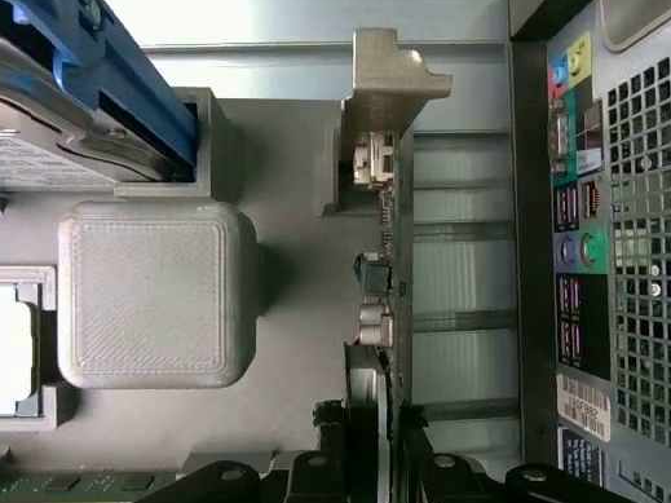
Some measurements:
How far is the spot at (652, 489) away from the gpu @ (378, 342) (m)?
0.098 m or so.
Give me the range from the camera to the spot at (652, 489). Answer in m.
It's about 0.152 m away.
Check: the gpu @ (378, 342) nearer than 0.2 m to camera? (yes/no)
yes
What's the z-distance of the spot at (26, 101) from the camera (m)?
It's 0.091 m away.
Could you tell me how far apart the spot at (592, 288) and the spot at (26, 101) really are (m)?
~0.177 m
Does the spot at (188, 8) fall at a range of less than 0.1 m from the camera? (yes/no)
no
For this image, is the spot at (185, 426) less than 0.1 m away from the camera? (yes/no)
no
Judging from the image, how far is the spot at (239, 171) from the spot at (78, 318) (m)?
About 0.145 m apart.
